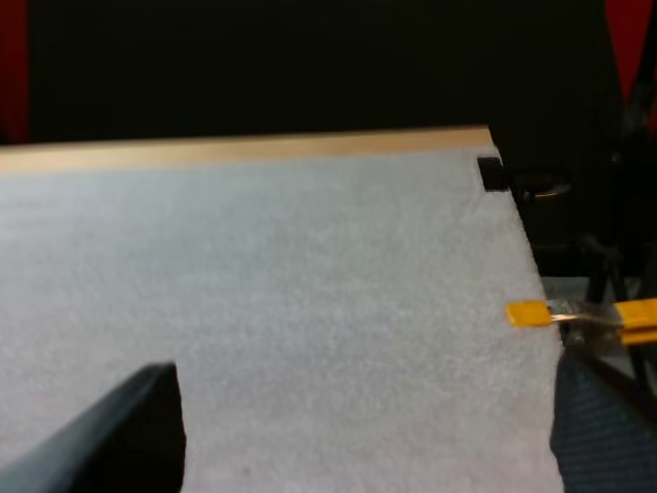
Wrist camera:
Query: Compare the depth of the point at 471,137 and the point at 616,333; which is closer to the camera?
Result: point at 616,333
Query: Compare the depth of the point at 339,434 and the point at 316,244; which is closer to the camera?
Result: point at 339,434
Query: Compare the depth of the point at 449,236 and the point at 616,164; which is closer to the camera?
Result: point at 449,236
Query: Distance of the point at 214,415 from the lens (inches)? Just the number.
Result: 18.9
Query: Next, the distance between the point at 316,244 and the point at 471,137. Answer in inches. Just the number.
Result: 9.7
